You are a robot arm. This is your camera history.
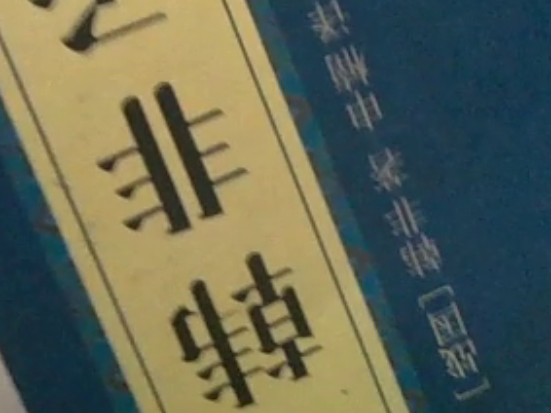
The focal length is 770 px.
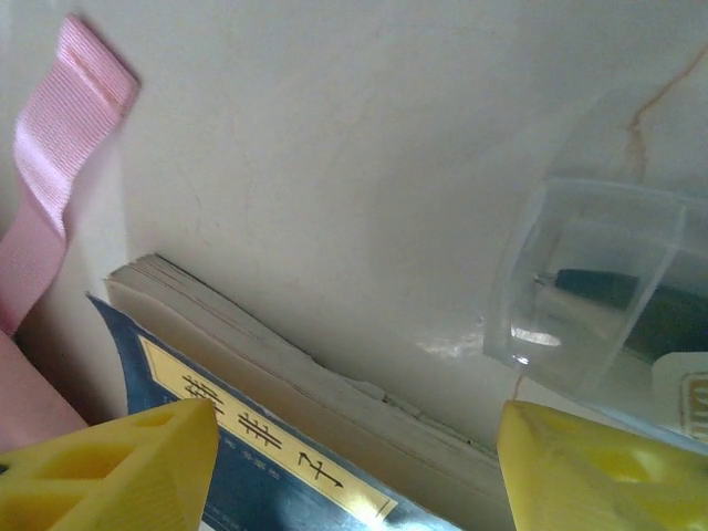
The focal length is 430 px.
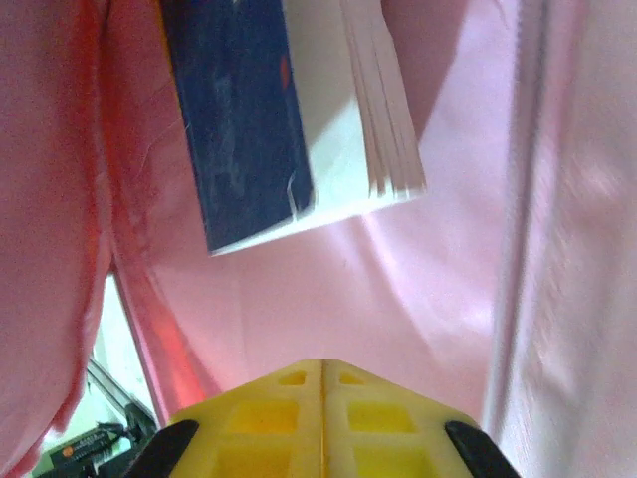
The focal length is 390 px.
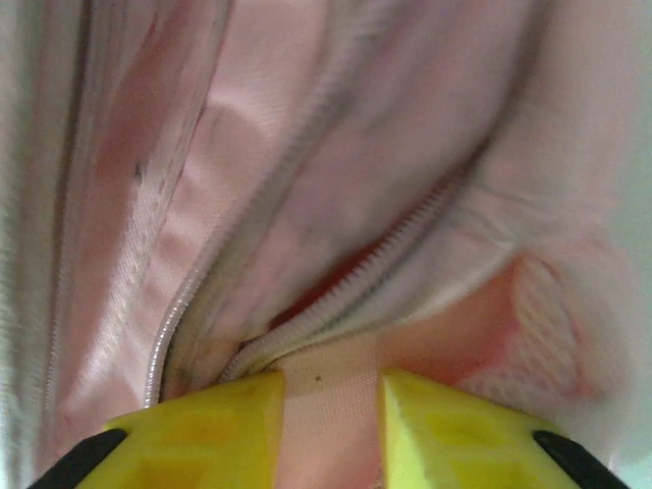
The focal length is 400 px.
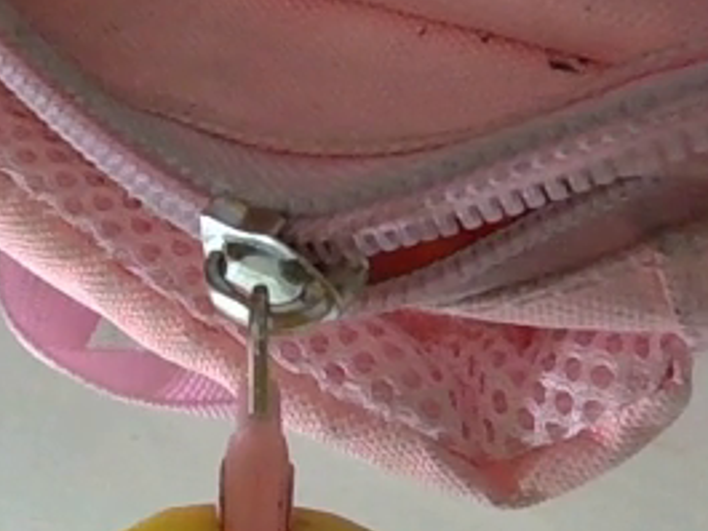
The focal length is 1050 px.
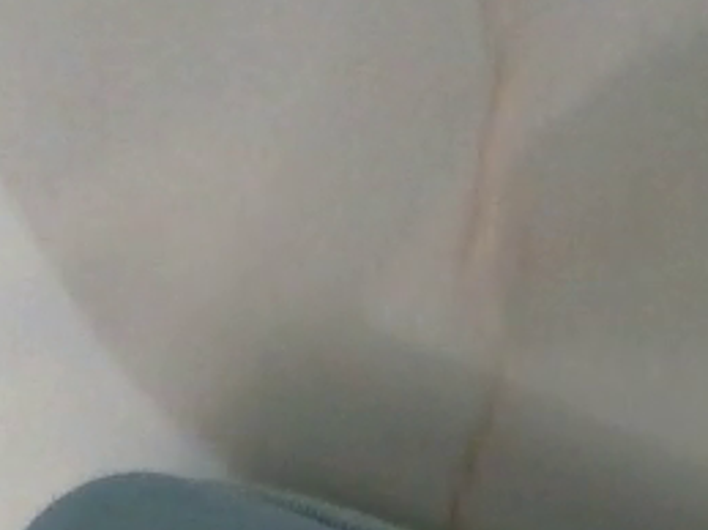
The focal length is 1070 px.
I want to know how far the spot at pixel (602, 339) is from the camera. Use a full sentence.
From the viewpoint of this photo, the spot at pixel (602, 339) is 0.104 meters away.
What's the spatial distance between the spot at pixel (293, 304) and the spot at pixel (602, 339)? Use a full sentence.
The straight-line distance between the spot at pixel (293, 304) and the spot at pixel (602, 339) is 0.038 meters.
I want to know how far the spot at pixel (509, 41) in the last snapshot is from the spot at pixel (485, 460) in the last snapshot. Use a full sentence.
The 3D distance between the spot at pixel (509, 41) in the last snapshot and the spot at pixel (485, 460) in the last snapshot comes to 0.045 meters.
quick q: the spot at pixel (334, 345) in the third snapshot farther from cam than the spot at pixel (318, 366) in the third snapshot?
Yes
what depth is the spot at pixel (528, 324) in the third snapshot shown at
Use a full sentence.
The spot at pixel (528, 324) in the third snapshot shown appears at a camera distance of 0.146 meters.
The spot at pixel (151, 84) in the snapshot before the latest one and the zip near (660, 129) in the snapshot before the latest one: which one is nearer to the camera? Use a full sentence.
Out of the spot at pixel (151, 84) in the snapshot before the latest one and the zip near (660, 129) in the snapshot before the latest one, closest to the camera is the zip near (660, 129) in the snapshot before the latest one.
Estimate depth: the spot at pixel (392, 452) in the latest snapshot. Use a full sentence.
Relative to the camera, the spot at pixel (392, 452) in the latest snapshot sits at a depth of 0.124 meters.
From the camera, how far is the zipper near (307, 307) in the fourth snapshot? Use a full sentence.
The zipper near (307, 307) in the fourth snapshot appears at a camera distance of 0.084 meters.
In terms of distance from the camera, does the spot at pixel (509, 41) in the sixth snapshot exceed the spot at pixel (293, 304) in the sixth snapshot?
No
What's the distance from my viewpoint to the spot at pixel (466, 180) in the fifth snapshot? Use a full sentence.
The estimated depth of the spot at pixel (466, 180) in the fifth snapshot from the camera is 0.111 meters.
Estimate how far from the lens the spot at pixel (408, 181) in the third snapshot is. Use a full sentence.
The distance from the camera to the spot at pixel (408, 181) in the third snapshot comes out to 0.106 meters.
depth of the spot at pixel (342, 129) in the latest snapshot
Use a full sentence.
The depth of the spot at pixel (342, 129) in the latest snapshot is 0.113 meters.
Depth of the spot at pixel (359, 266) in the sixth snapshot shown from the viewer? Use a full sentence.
The spot at pixel (359, 266) in the sixth snapshot shown is at a depth of 0.118 meters.
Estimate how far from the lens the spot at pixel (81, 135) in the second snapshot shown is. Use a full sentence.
The spot at pixel (81, 135) in the second snapshot shown has a depth from the camera of 0.131 meters.
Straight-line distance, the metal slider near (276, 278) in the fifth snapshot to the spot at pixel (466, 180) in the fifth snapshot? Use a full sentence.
Between the metal slider near (276, 278) in the fifth snapshot and the spot at pixel (466, 180) in the fifth snapshot, the distance is 0.022 meters.
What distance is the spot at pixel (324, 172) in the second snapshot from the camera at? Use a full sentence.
The camera is separated from the spot at pixel (324, 172) in the second snapshot by 0.104 meters.
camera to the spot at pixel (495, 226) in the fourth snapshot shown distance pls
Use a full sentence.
The spot at pixel (495, 226) in the fourth snapshot shown sits 0.077 meters from the camera.
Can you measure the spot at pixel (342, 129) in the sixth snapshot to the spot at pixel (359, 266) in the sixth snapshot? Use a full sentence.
The distance of the spot at pixel (342, 129) in the sixth snapshot from the spot at pixel (359, 266) in the sixth snapshot is about 0.015 meters.
